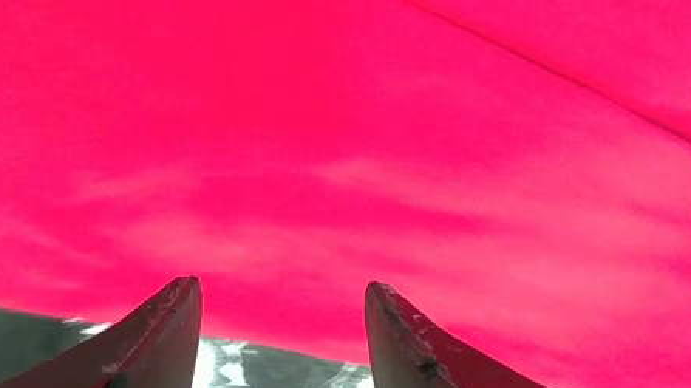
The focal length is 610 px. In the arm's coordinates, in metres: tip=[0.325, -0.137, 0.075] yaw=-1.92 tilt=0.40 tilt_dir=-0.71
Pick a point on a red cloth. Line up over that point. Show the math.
Red cloth: at (296, 71)
Where the gripper would land: (256, 183)
Gap right in the image ≈ 0.013 m
Gap up in the image ≈ 0.038 m
Image right, in the arm's axes = (cos(yaw), sin(yaw)) = (cos(-1.92), sin(-1.92)) = (-0.342, -0.940)
Image up, in the arm's axes = (-sin(yaw), cos(yaw)) = (0.940, -0.342)
Move = gap right × image right + gap up × image up = 0.013 × (-0.342, -0.940) + 0.038 × (0.940, -0.342) = (0.031, -0.025) m
New position = tip + move = (0.325, -0.137) + (0.031, -0.025) = (0.356, -0.162) m
Distance to move = √(0.031² + (-0.025)²) = 0.040 m
Already lined up (within 0.02 m)? 0.040 ≥ 0.02, so no
